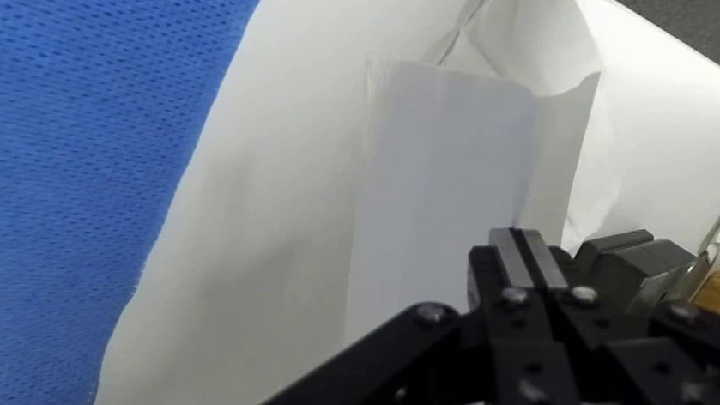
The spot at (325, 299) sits 385 mm from the camera.
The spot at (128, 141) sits 240 mm from the camera.
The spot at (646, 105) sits 547 mm from the camera.
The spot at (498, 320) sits 115 mm from the camera.
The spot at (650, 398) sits 86 mm from the camera.
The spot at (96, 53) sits 214 mm from the camera.
